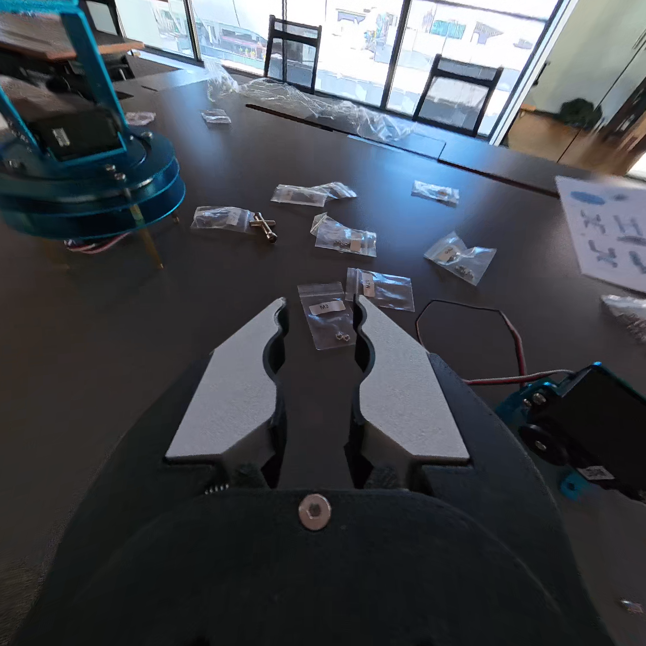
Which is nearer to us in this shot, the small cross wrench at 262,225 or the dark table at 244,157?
The nearer one is the small cross wrench.
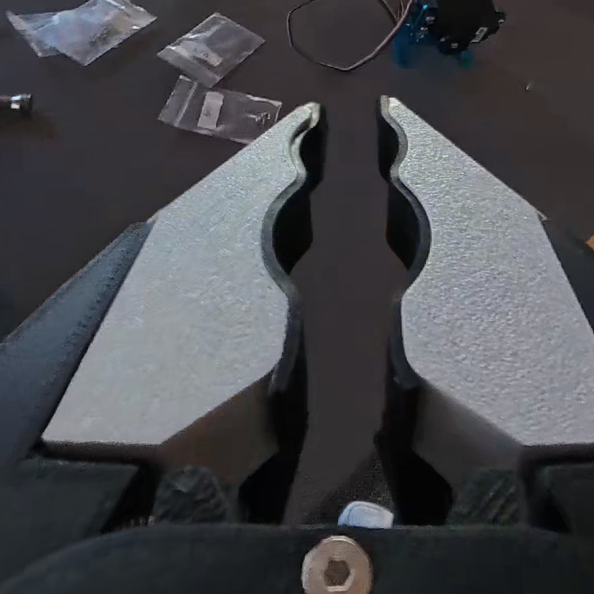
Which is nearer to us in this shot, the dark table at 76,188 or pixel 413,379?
The nearer one is pixel 413,379.
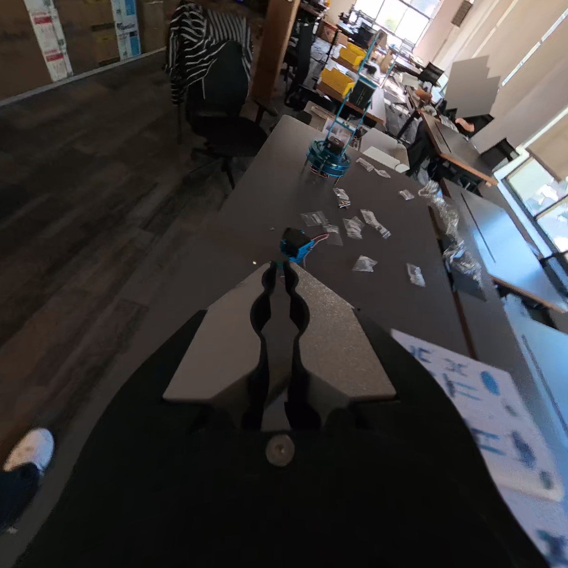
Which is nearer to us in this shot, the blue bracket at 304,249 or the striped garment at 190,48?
The nearer one is the blue bracket.
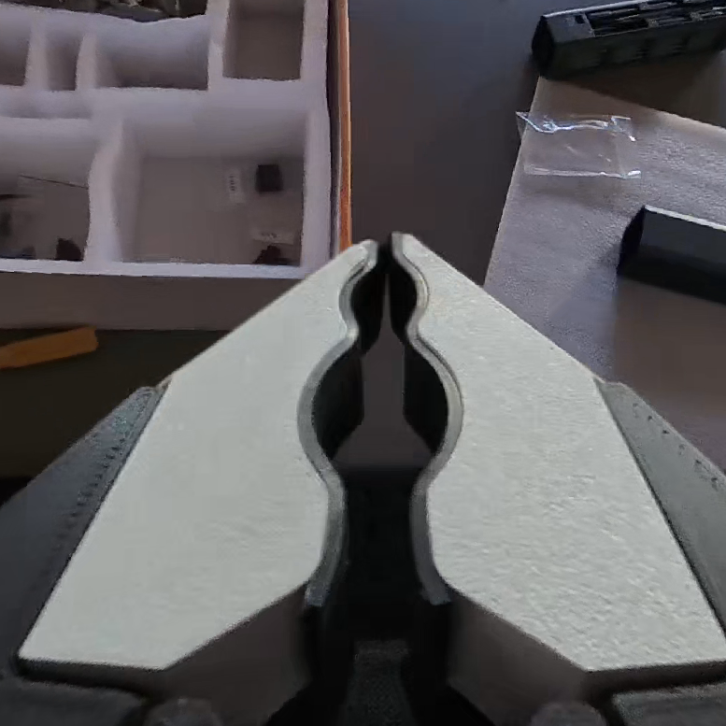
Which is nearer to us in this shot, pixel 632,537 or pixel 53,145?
The nearer one is pixel 632,537.
